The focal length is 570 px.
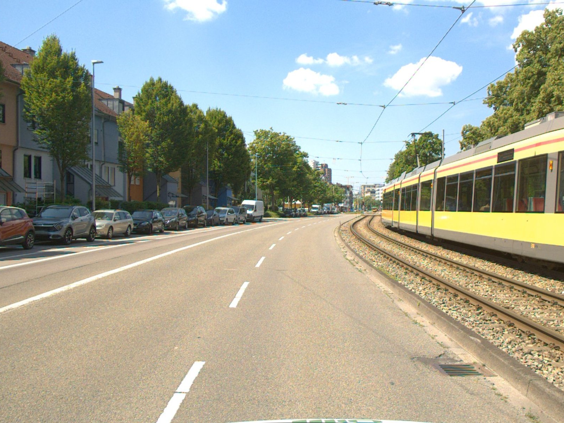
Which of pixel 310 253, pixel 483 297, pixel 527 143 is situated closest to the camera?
pixel 483 297

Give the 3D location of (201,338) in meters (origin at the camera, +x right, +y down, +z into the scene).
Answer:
(-0.93, 1.41, 6.69)

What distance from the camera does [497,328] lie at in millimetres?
7329

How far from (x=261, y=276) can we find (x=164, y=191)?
4661 cm

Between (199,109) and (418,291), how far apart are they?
190 ft

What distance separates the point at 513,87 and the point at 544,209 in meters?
43.3

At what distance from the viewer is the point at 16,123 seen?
36.6 meters

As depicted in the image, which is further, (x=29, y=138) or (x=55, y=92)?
(x=29, y=138)

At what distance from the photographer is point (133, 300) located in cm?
922

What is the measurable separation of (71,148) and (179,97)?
73.0 ft

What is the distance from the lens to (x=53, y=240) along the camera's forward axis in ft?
81.4

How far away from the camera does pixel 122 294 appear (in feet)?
32.3

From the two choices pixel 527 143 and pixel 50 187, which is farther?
pixel 50 187

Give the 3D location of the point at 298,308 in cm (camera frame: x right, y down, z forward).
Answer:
(26, 144, 890)

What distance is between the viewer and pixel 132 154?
45875 mm

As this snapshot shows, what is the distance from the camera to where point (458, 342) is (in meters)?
6.74

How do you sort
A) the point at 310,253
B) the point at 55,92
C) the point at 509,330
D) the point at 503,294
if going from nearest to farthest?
the point at 509,330, the point at 503,294, the point at 310,253, the point at 55,92

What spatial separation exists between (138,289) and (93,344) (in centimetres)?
405

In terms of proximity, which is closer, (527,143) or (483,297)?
(483,297)

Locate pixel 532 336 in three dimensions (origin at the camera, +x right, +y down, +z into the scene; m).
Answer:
(3.06, 1.45, 6.82)

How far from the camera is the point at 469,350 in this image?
20.9 ft

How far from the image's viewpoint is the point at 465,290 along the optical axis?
9.95 meters

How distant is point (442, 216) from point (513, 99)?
42901 mm
